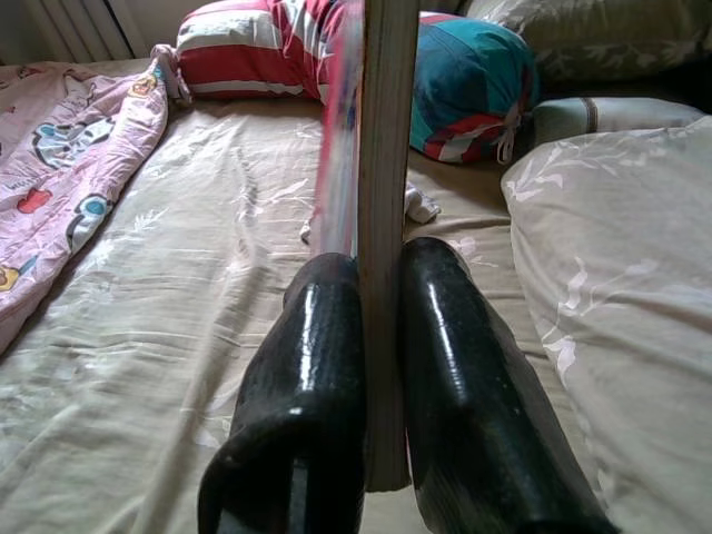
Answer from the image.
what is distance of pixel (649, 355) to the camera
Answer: 34.3 cm
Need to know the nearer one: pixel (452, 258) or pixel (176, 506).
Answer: pixel (452, 258)
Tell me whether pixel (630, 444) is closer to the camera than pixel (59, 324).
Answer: yes
